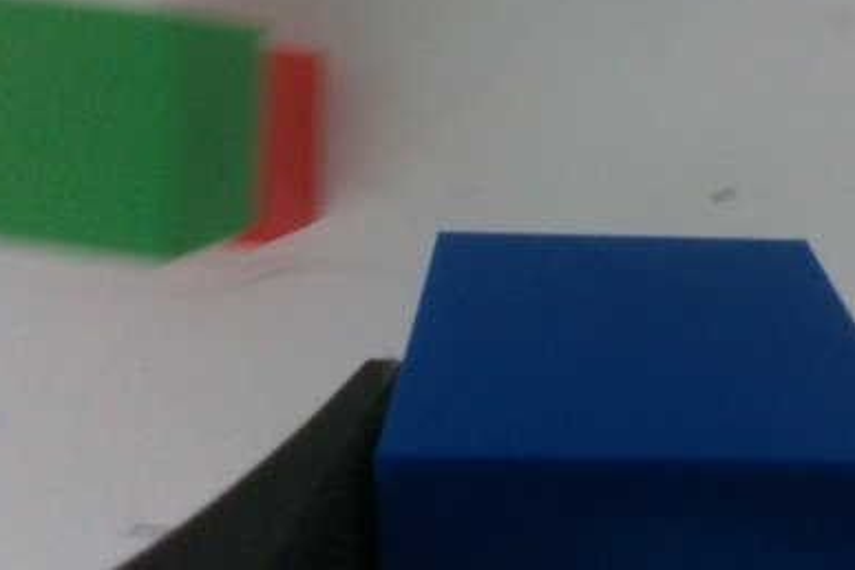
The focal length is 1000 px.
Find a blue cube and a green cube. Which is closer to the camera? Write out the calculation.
Blue cube: at (648, 423), depth: about 10.4 cm
Green cube: at (87, 104), depth: about 17.8 cm
Comparison: 10.4 < 17.8
Closer: blue cube
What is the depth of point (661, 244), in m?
0.150
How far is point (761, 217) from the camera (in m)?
0.284
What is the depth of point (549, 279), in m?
0.134
